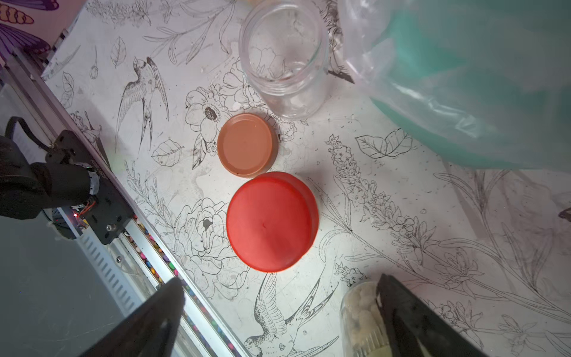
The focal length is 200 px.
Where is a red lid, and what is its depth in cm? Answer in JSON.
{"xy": [272, 216], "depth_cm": 14.3}
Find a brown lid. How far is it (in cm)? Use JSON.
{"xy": [246, 136], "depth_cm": 27.0}
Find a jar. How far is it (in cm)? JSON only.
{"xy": [284, 40], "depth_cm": 18.7}
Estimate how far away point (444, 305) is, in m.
0.230
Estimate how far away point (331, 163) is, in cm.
26.2
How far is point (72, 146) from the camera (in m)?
0.347
